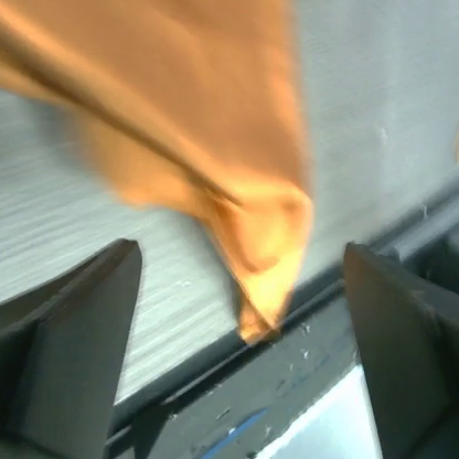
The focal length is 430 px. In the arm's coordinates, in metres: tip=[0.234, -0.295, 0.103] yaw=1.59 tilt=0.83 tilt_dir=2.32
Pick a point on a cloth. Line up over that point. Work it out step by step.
Cloth: pixel (155, 33)
Where the gripper would land: (128, 183)
Gap right in the image ≈ 0.018 m
Gap up in the image ≈ 0.069 m
Image right, in the arm's axes = (cos(yaw), sin(yaw)) = (cos(1.59), sin(1.59)) = (-0.019, 1.000)
Image up, in the arm's axes = (-sin(yaw), cos(yaw)) = (-1.000, -0.019)
Move = gap right · image right + gap up · image up = 0.018 · (-0.019, 1.000) + 0.069 · (-1.000, -0.019) = (-0.069, 0.017) m
Goal = tip + move = (0.234, -0.295) + (-0.069, 0.017) = (0.165, -0.278) m
Distance to move = √((-0.069)² + 0.017²) = 0.071 m
Lined up before moving (within 0.02 m)? 0.071 ≥ 0.02, so no
